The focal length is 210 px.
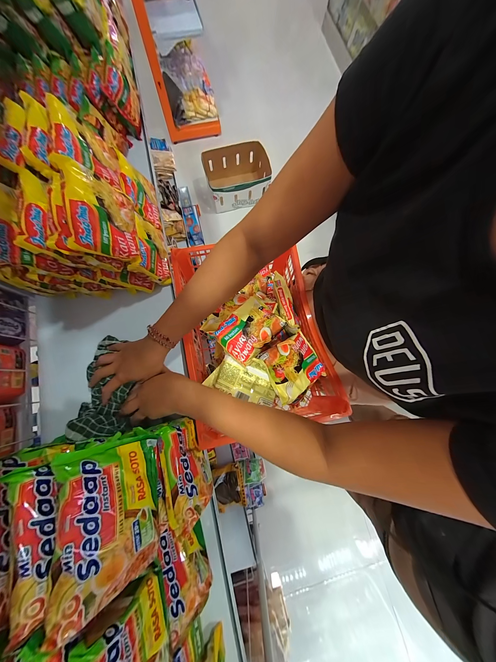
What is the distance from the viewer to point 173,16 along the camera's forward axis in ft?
3.769

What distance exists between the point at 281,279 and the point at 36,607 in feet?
1.706

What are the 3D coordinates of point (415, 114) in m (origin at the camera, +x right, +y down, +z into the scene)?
(0.118, -0.153, 0.149)

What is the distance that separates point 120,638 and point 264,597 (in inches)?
25.81

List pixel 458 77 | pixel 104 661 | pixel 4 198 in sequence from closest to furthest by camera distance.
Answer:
pixel 458 77 < pixel 104 661 < pixel 4 198

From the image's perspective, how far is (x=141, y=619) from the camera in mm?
221

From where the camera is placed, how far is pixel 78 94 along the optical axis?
44.6 cm

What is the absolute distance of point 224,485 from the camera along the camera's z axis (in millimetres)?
669

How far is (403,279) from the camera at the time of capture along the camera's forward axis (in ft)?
0.669

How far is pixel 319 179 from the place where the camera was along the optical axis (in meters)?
0.225

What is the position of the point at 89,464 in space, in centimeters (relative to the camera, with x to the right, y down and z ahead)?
(-16.7, 14.1, 22.1)

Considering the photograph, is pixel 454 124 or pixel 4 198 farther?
pixel 4 198

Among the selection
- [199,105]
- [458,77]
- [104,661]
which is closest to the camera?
[458,77]

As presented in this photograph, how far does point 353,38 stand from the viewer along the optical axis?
1520mm

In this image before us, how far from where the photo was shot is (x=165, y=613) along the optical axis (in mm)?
247

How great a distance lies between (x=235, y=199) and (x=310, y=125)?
1.345 meters

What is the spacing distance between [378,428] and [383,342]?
0.095m

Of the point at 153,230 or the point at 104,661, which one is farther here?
the point at 153,230

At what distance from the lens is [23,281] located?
349 millimetres

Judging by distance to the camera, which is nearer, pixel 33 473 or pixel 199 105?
pixel 33 473

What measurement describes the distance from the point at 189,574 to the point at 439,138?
0.537m

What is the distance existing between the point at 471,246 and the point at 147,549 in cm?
42.8

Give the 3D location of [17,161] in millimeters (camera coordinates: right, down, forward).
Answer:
(-334, -246, 304)
